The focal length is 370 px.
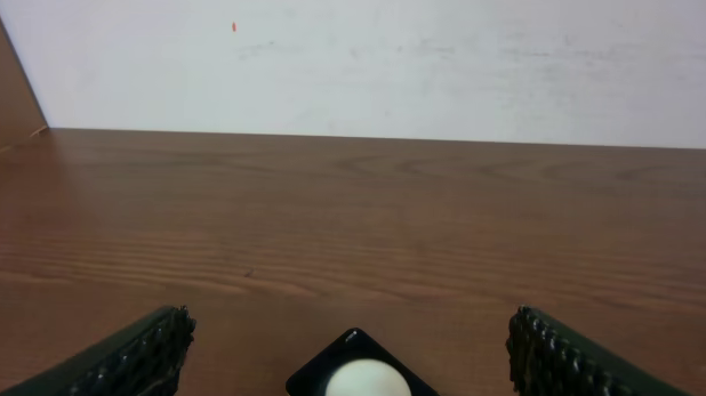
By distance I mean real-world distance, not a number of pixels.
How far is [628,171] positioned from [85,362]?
0.644 metres

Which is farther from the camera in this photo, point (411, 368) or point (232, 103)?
point (232, 103)

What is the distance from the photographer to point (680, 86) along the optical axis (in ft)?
1.815

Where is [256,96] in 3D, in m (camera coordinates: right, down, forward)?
(-0.152, -0.161, 0.584)

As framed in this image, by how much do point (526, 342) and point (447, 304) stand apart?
239 millimetres

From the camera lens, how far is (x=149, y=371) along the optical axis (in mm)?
79

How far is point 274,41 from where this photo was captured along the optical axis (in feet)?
1.770

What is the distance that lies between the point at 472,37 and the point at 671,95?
0.325 meters

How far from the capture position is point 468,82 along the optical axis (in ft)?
1.837

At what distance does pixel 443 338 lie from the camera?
0.287 metres

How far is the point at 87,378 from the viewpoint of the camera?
0.201 feet

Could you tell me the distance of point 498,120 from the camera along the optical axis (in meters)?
0.590

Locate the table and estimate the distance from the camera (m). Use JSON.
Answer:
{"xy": [349, 231], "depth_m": 0.400}

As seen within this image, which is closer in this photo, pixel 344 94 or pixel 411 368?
pixel 411 368

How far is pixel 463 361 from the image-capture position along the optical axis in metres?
0.270

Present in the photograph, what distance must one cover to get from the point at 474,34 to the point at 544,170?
21.7cm

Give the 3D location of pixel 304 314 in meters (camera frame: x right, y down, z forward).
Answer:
(-0.040, 0.095, 0.304)

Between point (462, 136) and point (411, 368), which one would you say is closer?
point (411, 368)
